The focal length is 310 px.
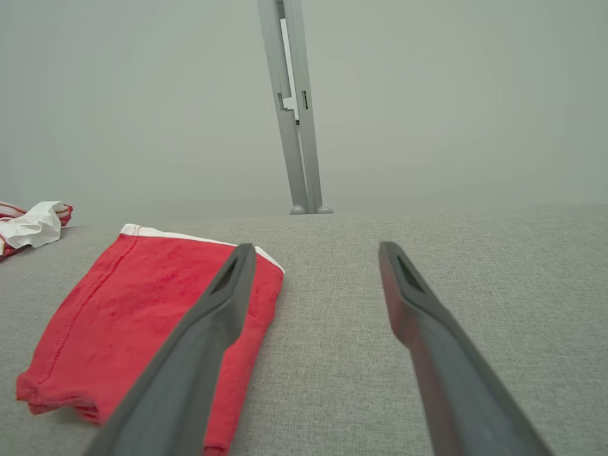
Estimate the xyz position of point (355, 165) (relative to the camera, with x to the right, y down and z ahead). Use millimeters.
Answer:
(115, -139, 695)

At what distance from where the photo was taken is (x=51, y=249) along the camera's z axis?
452mm

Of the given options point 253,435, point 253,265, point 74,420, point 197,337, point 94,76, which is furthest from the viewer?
point 94,76

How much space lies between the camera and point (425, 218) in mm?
397

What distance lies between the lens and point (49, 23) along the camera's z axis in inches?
25.63

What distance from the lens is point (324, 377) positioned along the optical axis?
0.214 metres

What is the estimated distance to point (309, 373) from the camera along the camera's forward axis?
218 mm

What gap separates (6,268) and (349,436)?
1.670 ft

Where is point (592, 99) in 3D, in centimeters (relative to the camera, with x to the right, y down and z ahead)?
(54.1, -24.1, 56.2)

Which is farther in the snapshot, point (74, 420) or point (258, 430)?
point (74, 420)

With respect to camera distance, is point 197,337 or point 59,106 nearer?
point 197,337

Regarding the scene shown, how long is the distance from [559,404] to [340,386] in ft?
0.430

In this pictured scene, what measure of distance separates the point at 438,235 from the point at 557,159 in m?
0.474

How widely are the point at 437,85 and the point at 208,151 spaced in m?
0.514

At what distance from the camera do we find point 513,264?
29.3 cm

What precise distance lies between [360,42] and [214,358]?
64.2 cm

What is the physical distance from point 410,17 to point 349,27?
107 millimetres

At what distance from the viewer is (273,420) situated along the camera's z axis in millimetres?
194

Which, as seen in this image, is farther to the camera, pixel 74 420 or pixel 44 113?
pixel 44 113

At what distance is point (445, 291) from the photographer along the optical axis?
0.270 meters

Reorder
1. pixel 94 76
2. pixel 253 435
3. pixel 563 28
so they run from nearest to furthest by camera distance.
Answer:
pixel 253 435, pixel 563 28, pixel 94 76

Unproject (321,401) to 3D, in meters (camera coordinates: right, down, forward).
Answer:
(0.011, 0.112, 0.201)

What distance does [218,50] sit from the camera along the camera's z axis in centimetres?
63.2
